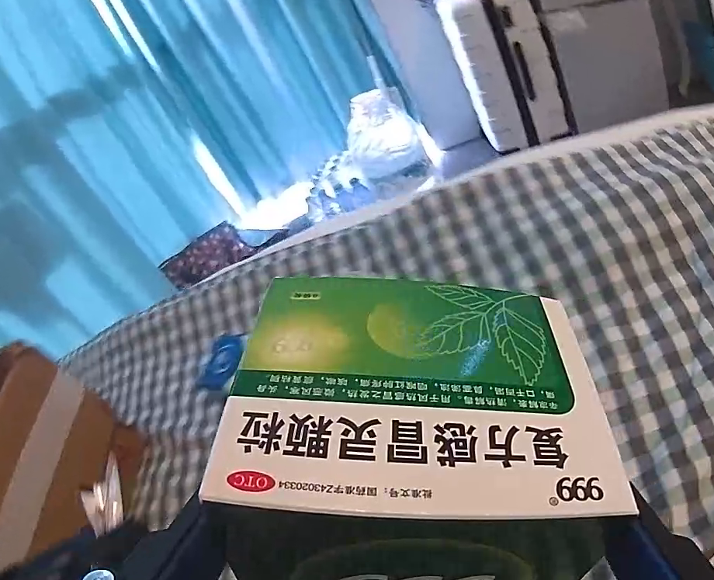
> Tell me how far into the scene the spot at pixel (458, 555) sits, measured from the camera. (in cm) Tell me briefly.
Looks like 8.8 cm.
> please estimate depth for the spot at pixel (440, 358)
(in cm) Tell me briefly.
About 11.1 cm.
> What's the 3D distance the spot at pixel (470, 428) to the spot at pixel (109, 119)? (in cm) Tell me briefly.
Around 186.1 cm, point to point.
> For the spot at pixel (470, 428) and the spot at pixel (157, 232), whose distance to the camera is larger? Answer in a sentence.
The spot at pixel (157, 232) is further away.
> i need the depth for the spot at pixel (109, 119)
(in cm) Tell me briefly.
Looks like 153.9 cm.
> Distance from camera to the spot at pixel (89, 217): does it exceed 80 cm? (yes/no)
Yes
